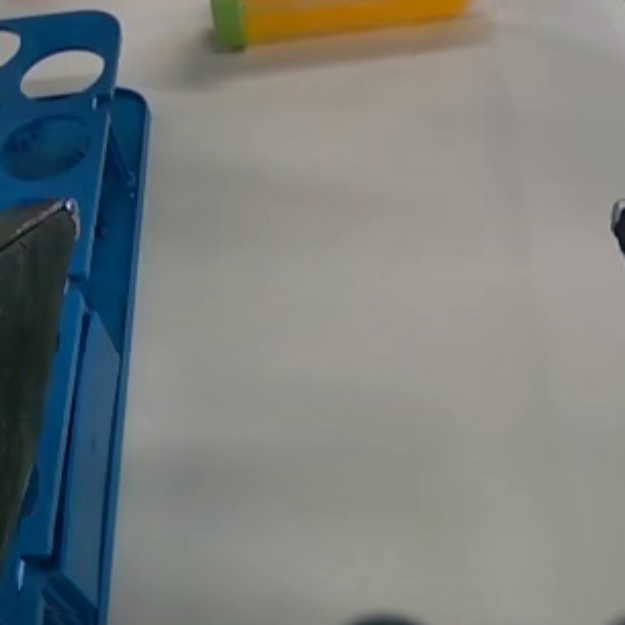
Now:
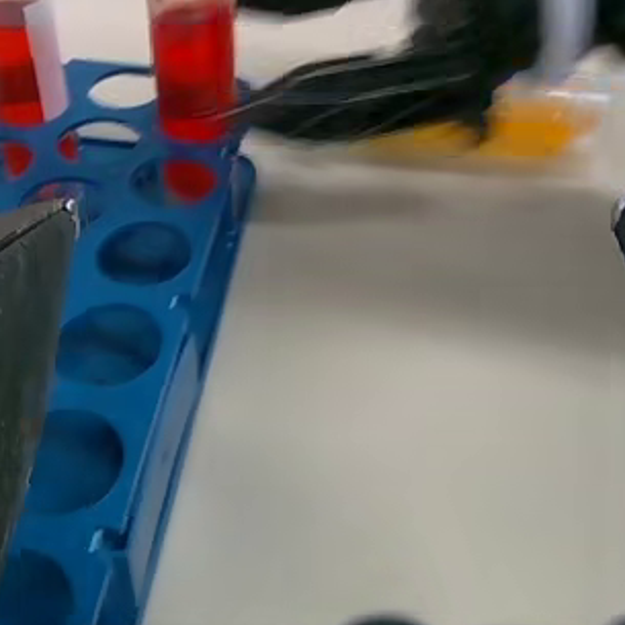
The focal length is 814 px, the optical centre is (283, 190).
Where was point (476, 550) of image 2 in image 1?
[432, 461]
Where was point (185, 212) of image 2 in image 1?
[63, 179]
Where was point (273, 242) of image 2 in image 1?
[175, 183]
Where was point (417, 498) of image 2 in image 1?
[365, 422]
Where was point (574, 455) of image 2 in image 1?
[517, 340]
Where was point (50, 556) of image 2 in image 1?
out of view
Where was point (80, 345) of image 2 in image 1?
out of view
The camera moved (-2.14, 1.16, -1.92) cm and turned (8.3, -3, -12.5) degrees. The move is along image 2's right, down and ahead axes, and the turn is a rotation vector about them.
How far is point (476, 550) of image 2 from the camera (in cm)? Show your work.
In image 1: (432, 461)
Lens distortion: small
Corrected for the turn = (432, 461) rotated by (-8.3, 3, 12.5) degrees = (407, 636)
Disparity in y = 636 - 550 = 86 px
Pixels from centre = 636 - 190 = 446 px
Depth = (focal length * move down - pixels from centre * move ahead) / disparity = (814 * 1.16 - 446 * (-1.92)) / 86 = (944.24 - (-856.32)) / 86 = 1800.56 / 86 = 20.9 cm
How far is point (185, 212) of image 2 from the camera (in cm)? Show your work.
In image 1: (63, 179)
Lens distortion: small
Corrected for the turn = (63, 179) rotated by (-8.3, 3, 12.5) degrees = (102, 253)
Disparity in x = 102 - 185 = -83 px
Pixels from centre = 102 - 283 = -181 px
Depth = (focal length * move right - pixels from centre * move ahead) / disparity = (814 * (-2.14) - (-181) * (-1.92)) / (-83) = (-1741.96 - 347.52) / (-83) = -2089.48 / (-83) = 25.2 cm
